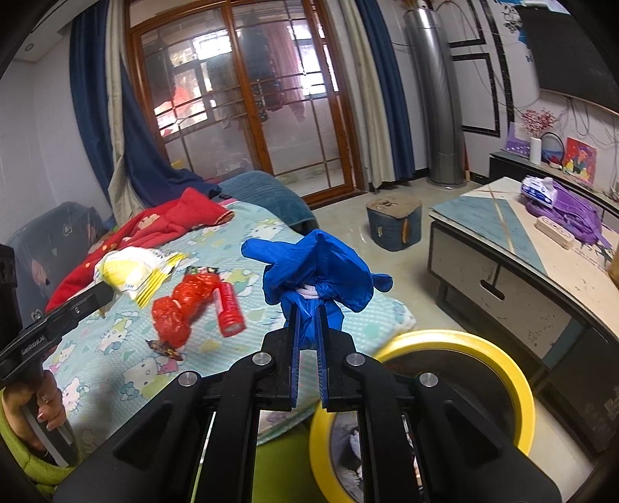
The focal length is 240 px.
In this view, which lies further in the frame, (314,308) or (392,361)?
(392,361)

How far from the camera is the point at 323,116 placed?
188.3 cm

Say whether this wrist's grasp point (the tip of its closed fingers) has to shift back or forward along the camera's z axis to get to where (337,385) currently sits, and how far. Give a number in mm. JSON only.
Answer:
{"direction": "back", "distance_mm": 63}

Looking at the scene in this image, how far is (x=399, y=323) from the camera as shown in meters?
0.277

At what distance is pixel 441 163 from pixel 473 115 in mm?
624

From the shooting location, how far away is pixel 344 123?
1939 mm

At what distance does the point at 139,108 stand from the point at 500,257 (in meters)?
2.129

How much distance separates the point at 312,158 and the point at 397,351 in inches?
79.65

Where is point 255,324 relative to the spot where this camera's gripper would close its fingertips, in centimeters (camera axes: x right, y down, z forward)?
(-6.9, 5.5, 16.8)

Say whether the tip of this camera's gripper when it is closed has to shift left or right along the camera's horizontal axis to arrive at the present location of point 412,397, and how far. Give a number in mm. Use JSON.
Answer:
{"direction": "right", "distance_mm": 32}

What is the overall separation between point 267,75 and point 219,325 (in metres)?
2.039

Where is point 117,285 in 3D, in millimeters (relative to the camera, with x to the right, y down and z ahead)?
(-128, 21, 121)

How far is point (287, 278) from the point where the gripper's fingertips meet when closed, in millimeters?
31

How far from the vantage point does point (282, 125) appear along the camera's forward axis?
1.811 m

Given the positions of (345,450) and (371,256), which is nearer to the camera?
(345,450)

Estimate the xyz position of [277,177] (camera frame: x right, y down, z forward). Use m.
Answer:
(-0.268, -0.671, 2.009)

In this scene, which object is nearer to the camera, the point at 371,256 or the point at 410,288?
the point at 410,288

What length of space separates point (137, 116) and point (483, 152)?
292.1cm

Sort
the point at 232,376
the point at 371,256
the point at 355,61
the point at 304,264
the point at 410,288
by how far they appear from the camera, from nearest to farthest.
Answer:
1. the point at 232,376
2. the point at 304,264
3. the point at 410,288
4. the point at 371,256
5. the point at 355,61

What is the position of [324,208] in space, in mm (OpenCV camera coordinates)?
(147, -398, 2064)

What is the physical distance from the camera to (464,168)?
184.1cm

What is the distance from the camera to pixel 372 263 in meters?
1.272

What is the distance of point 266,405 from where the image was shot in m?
0.062

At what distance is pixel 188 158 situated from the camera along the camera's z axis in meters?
1.644

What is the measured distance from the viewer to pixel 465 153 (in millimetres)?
1847

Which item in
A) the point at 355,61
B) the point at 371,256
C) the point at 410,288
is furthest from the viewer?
the point at 355,61

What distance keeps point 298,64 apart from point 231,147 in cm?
95.8
